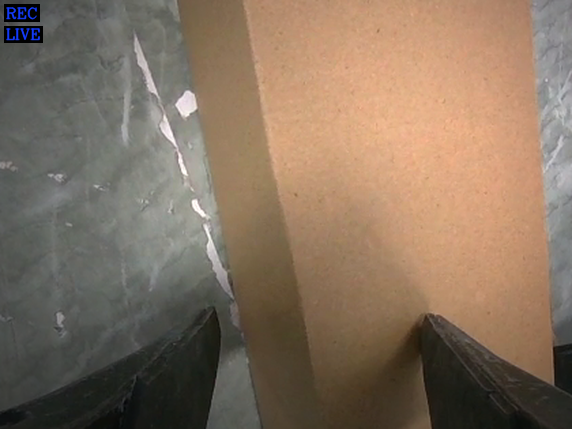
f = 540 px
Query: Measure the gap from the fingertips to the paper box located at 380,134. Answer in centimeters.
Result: 5.4
